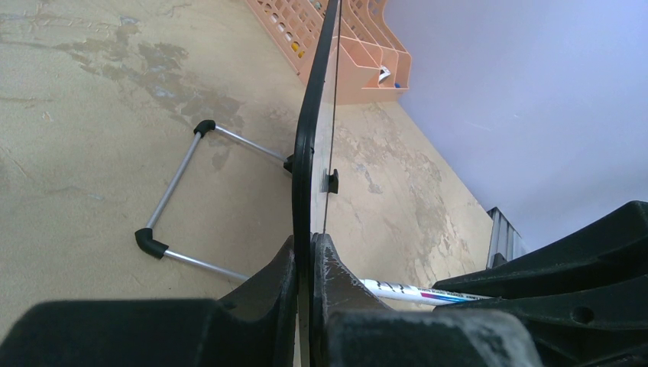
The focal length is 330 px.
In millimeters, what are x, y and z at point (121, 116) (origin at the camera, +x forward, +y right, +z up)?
(281, -179, 60)

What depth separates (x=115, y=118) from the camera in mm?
277

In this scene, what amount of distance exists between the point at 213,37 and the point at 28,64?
226 millimetres

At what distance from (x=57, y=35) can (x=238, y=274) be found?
10.29 inches

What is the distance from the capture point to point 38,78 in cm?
25.3

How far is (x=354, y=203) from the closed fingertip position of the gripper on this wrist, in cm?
29.4

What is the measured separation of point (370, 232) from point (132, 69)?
0.320 meters

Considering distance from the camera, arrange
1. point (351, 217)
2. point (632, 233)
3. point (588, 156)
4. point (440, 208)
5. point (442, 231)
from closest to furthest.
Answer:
1. point (632, 233)
2. point (351, 217)
3. point (442, 231)
4. point (440, 208)
5. point (588, 156)

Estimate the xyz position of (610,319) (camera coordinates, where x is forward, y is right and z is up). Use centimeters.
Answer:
(14.8, 12.9, -6.0)

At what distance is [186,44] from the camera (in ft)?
1.283

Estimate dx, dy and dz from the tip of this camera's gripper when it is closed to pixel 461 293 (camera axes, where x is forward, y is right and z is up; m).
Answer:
(0.058, 0.092, -0.043)

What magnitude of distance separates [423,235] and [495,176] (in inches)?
14.72

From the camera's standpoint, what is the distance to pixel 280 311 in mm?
66

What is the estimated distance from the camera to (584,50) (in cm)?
61.8

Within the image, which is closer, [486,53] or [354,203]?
[354,203]

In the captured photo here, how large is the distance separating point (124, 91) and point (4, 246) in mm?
165

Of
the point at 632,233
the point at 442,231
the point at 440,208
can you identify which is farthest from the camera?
the point at 440,208

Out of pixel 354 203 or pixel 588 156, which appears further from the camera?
pixel 588 156

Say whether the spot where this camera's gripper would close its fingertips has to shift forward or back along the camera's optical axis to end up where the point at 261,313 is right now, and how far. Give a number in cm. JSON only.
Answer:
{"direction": "back", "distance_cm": 8.6}

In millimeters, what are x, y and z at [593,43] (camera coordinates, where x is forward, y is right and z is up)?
(608, 496, 268)

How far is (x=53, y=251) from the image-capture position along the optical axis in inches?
7.86

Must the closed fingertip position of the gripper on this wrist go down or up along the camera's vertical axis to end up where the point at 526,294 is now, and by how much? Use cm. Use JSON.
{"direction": "down", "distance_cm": 4.0}

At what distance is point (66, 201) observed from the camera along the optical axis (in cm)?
21.9

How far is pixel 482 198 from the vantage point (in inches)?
31.95

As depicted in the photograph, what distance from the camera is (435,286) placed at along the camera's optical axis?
216 millimetres

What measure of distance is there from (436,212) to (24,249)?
21.67 inches

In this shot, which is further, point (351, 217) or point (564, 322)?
point (351, 217)
